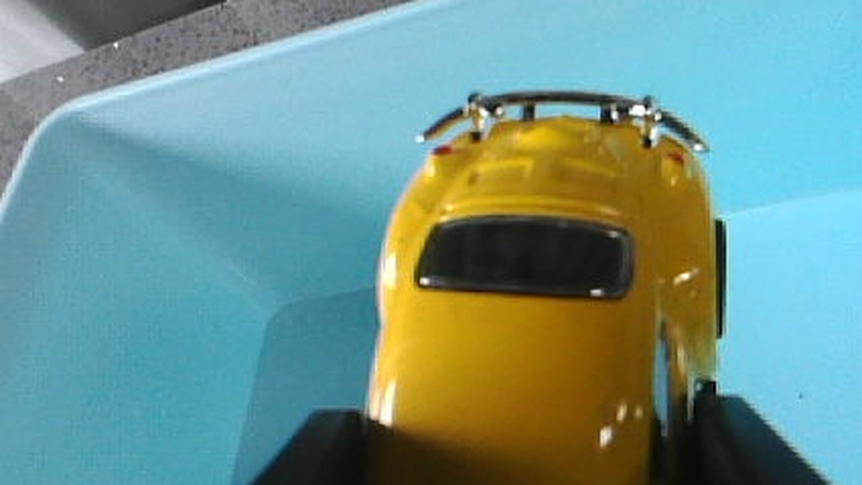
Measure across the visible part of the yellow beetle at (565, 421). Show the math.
Physical span ~ 3.4 cm
Edge pixels: (370, 415), (686, 425)
Span in pixels = sqrt((686 - 370)**2 + (425 - 415)**2) = 316 px
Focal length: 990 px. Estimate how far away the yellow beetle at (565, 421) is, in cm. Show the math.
Distance = focal length * physical span / span in pixels = 990 * 3.4 / 316 = 10.7 cm
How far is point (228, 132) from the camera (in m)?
0.29
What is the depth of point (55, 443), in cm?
28.1
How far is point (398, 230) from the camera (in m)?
0.12
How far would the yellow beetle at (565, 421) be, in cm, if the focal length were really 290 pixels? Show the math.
Distance = focal length * physical span / span in pixels = 290 * 3.4 / 316 = 3.1 cm
